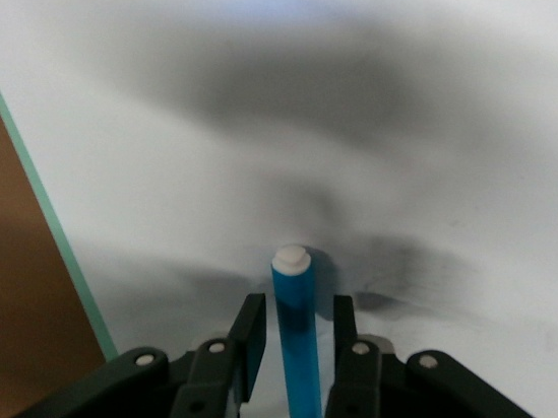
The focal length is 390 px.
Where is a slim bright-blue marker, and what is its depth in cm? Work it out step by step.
Location: (296, 333)
Opposite edges: (280, 334), (316, 332)
Size in the image = sqrt((316 - 280)**2 + (334 - 332)**2) = 36 px
True size ~ 1.5 cm
Depth = focal length * true size / size in the image = 390 * 1.5 / 36 = 16.2 cm
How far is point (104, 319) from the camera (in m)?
0.179
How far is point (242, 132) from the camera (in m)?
0.144
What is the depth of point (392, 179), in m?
0.148
